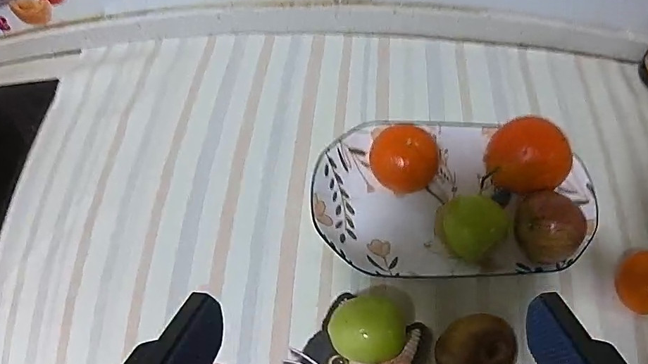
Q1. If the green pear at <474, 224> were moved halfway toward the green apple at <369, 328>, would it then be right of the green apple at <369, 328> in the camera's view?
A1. Yes.

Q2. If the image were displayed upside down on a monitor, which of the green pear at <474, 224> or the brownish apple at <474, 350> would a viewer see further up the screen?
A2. The brownish apple.

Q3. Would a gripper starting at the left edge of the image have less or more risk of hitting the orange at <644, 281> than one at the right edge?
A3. Less.

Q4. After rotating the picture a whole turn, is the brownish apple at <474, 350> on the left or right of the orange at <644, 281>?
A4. Left.

